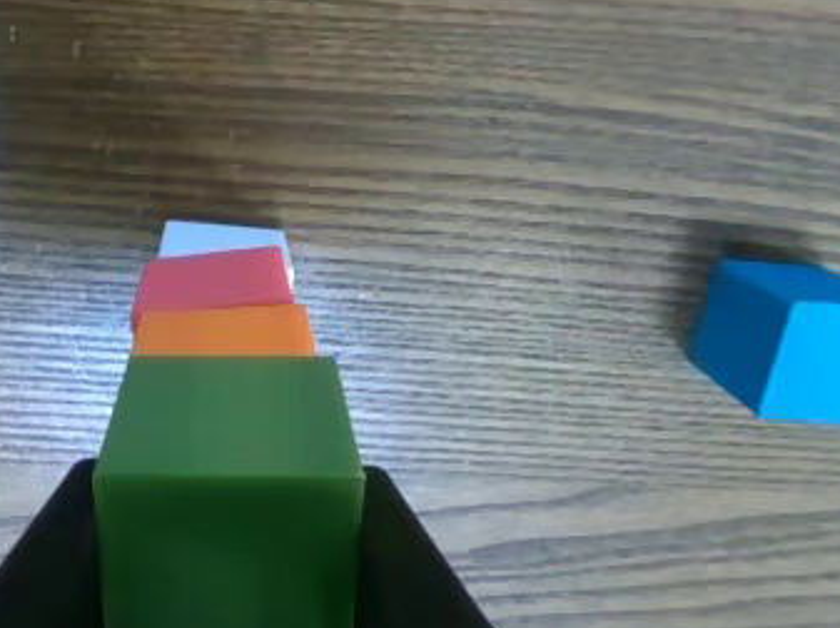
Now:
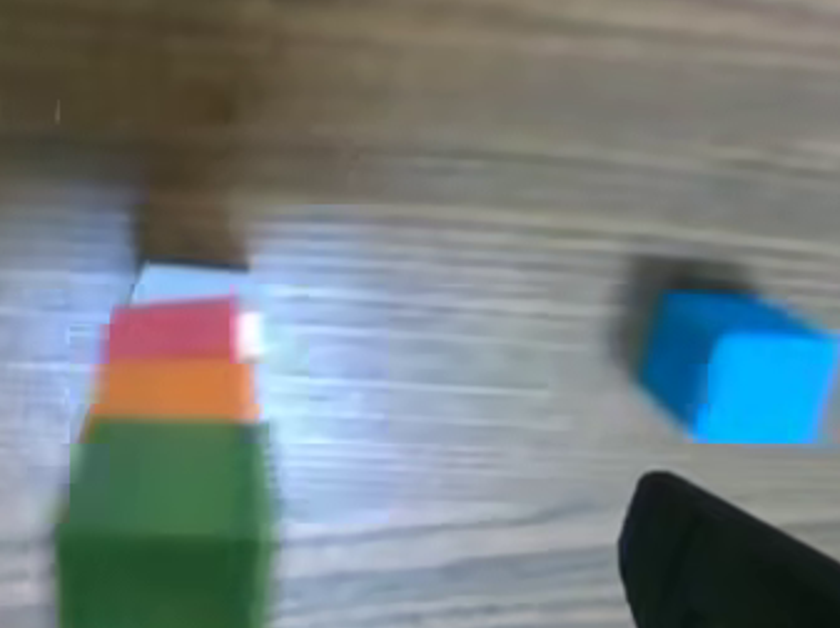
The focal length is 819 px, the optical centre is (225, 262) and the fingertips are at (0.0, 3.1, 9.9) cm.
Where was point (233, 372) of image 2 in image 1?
[289, 311]
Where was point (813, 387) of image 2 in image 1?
out of view
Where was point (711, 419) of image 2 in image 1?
[769, 394]
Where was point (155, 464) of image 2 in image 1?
[210, 402]
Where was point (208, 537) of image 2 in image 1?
[280, 478]
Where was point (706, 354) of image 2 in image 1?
[768, 324]
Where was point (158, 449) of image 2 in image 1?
[212, 387]
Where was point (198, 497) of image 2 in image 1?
[264, 435]
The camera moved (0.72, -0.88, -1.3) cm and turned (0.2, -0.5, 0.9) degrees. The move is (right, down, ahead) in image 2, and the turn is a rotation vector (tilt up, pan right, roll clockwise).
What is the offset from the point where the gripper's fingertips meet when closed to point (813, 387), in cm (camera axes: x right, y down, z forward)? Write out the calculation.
Same point in image 1: out of view, so can't triangulate
Estimated depth: about 17.2 cm
Right of the camera: about 12.5 cm
Down from the camera: about 2.7 cm
Offset = (right, down, depth) - fingertips = (12.5, 2.7, 17.2) - (0.0, 3.1, 9.9) = (12.5, -0.4, 7.3) cm
Between the fingers? no
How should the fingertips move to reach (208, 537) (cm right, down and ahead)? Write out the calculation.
Same point in image 1: (280, 478)
Lens distortion: small
Without the rotation = (280, 478) rotated by (-0.2, 0.5, -0.9) degrees = (291, 480)
Shift in x = 291 - 208 = 83 px
Pixels from centre = 291 - 225 = 66 px
Depth = (focal length * move right - pixels from centre * move ahead) / shift = (819 * 0.72 - 66 * (-1.3)) / 83 = (589.68 - (-85.8)) / 83 = 675.48 / 83 = 8.1 cm
Right of the camera = (x - centre x) * depth / focal length = (208 - 225) * 8.1 / 819 = -0.2 cm
Down from the camera = (y - centre y) * depth / focal length = (537 - 262) * 8.1 / 819 = 2.7 cm
Offset = (right, down, depth) - fingertips = (-0.2, 2.7, 8.1) - (0.0, 3.1, 9.9) = (-0.2, -0.4, -1.8) cm
Between the fingers? maybe
